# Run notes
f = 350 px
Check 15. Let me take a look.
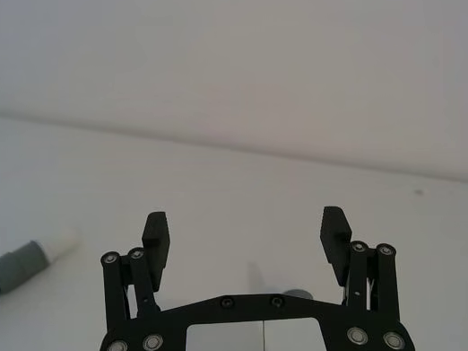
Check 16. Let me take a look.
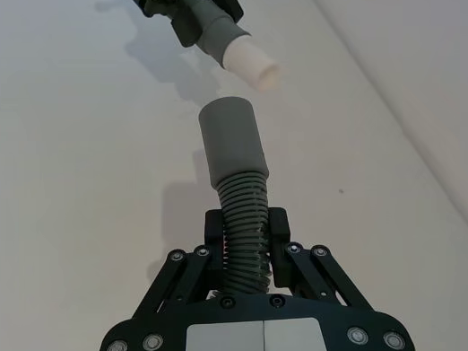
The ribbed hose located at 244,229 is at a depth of 6.4 in.
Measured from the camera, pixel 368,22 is 19.6 in away.
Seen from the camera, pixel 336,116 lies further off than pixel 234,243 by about 11.3 in.
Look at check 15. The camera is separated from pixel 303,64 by 15.5 in.
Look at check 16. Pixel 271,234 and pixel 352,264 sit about 8.8 in from each other.
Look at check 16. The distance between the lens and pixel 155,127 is 13.9 in.
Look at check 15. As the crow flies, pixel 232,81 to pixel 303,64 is 3.3 in.
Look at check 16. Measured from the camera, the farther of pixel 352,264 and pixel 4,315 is pixel 352,264.
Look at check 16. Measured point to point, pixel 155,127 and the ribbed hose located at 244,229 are 8.7 in apart.
